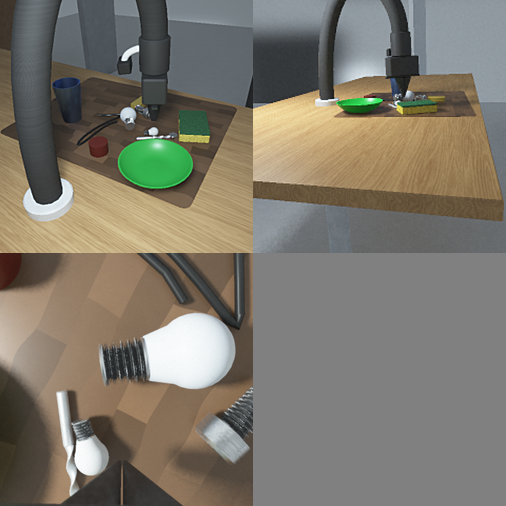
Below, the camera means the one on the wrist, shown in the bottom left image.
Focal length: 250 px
> How far is the bolt at pixel (241, 419) from the bulb at pixel (88, 448) in mm?
93
> how far away is the bulb at pixel (88, 448) from the camera in this shot
Answer in mm.
149
> Is it the point at (61, 347) or the point at (175, 328) that's closer to the camera?
point at (175, 328)
> Is distance camera to the bolt at pixel (241, 419) smaller than 61 mm?
no
> Tell me the distance from the viewpoint to the point at (151, 283). Answer in mm.
160
> Work out how far the point at (219, 386) is from the camera's viewpoint. Answer in mm.
168
